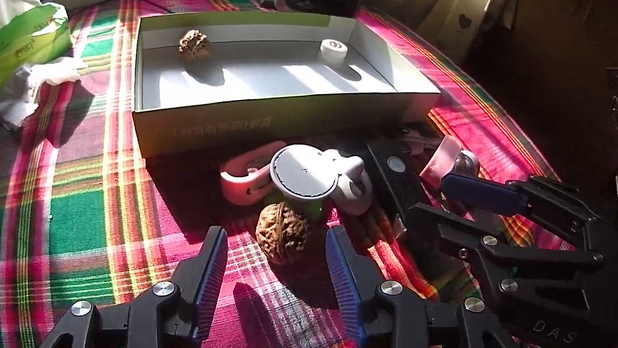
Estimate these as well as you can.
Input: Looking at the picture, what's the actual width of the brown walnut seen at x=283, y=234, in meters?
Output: 0.026m wide.
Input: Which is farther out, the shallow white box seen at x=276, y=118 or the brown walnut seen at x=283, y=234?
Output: I'd go with the shallow white box.
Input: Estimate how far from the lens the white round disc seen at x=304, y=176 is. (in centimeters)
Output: Estimated at 13.6cm.
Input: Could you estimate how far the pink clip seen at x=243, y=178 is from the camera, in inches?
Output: Maybe 5.6in.
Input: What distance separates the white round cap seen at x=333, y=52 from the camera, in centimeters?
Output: Around 26.3cm.
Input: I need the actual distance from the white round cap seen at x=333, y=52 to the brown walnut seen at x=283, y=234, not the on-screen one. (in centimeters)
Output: Roughly 20.4cm.
